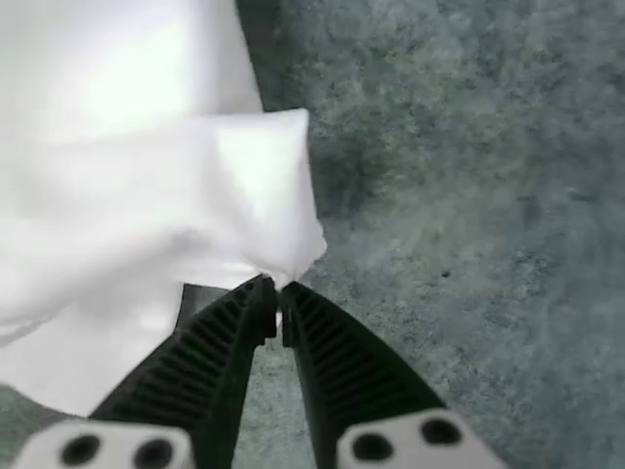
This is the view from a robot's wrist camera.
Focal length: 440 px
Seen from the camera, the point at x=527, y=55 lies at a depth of 0.126 meters.
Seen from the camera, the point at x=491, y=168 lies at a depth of 0.142 meters.
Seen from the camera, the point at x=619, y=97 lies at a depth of 0.130 meters.
